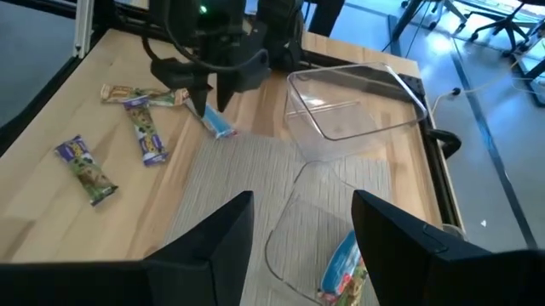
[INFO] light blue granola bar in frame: Y
